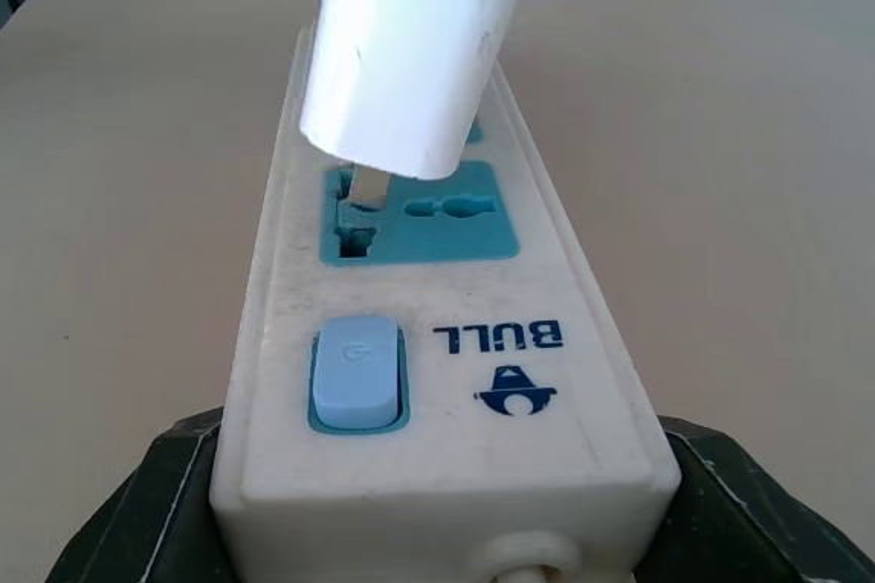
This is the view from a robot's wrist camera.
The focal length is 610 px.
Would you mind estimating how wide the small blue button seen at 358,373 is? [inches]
0.4 in.
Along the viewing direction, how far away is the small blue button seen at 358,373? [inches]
3.0 in.
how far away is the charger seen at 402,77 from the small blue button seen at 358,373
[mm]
38 mm.
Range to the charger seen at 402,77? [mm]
75 mm.
